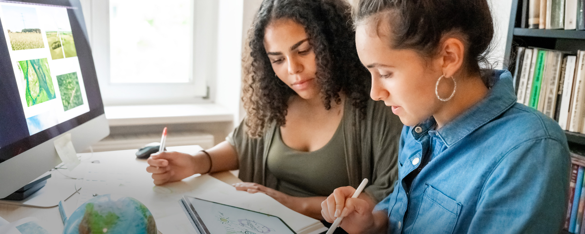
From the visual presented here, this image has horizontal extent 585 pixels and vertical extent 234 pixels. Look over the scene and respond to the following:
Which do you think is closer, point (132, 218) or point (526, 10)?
point (132, 218)

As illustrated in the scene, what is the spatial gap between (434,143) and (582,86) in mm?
566

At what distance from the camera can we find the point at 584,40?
1186mm

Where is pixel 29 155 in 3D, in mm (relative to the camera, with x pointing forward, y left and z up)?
(770, 499, -72)

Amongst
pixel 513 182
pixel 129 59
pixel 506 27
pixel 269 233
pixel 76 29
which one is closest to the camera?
pixel 513 182

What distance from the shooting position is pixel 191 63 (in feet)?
6.59

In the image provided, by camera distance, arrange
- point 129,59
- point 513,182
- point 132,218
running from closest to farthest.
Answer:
point 132,218 < point 513,182 < point 129,59

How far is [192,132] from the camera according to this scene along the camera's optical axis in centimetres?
189

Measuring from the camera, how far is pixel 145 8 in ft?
6.06

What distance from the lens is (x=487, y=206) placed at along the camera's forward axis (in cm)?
58

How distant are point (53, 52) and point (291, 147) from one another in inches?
25.1

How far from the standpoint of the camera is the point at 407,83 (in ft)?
2.15

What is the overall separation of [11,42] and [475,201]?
2.75 feet

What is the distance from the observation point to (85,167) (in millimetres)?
1075

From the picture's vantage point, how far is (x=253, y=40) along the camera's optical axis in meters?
1.24

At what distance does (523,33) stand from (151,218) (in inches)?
43.9

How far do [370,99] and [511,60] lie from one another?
1.40 ft

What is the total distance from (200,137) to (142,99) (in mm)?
353

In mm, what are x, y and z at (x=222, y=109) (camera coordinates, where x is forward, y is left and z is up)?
(1950, 337, 38)

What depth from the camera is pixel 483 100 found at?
675mm

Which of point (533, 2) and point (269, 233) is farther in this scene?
point (533, 2)

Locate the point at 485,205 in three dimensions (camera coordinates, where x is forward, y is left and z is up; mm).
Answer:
(585, -278, -127)

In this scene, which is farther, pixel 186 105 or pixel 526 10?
pixel 186 105
